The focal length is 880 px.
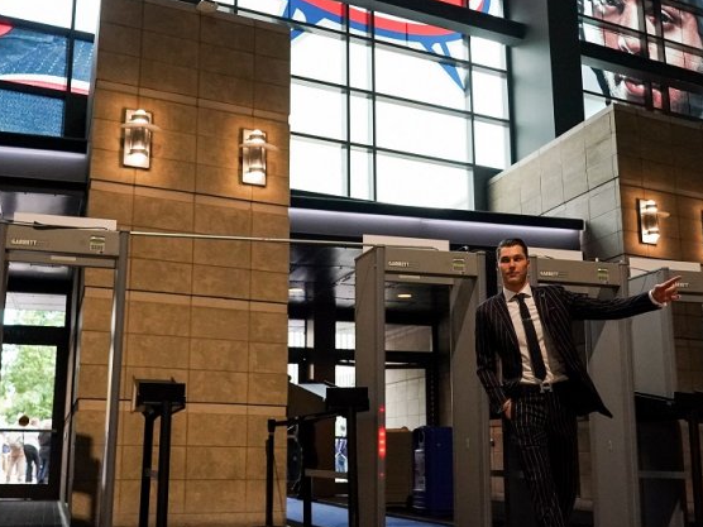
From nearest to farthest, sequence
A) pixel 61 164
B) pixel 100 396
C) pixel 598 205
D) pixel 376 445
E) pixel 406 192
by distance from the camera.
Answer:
pixel 376 445 → pixel 100 396 → pixel 61 164 → pixel 598 205 → pixel 406 192

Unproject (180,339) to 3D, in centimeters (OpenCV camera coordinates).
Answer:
(-149, 66, 767)

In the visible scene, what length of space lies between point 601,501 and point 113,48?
565 cm

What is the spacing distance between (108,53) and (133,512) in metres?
4.01

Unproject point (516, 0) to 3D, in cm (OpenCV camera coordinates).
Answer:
(296, -472, 1560)

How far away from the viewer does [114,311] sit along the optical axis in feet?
19.0

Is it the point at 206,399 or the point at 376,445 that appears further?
the point at 206,399

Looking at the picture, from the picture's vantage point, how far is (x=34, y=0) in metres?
12.4

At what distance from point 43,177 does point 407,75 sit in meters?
7.25

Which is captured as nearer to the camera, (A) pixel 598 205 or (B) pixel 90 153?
(B) pixel 90 153

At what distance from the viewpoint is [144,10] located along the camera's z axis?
8164 millimetres

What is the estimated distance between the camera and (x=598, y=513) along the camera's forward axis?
6234 millimetres

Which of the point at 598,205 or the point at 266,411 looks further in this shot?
the point at 598,205

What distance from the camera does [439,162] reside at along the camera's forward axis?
47.5 feet

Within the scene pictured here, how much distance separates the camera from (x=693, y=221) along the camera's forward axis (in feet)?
37.4

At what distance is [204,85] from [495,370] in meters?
4.88

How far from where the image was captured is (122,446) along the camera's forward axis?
7304 millimetres

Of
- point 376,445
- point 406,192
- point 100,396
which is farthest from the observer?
point 406,192

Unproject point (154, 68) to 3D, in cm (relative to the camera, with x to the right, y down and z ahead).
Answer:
(-181, -180, 811)

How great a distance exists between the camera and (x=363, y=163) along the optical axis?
1395 cm

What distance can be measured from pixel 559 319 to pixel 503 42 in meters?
12.0

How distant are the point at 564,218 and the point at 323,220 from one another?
3.30 meters

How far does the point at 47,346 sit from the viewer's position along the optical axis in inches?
490
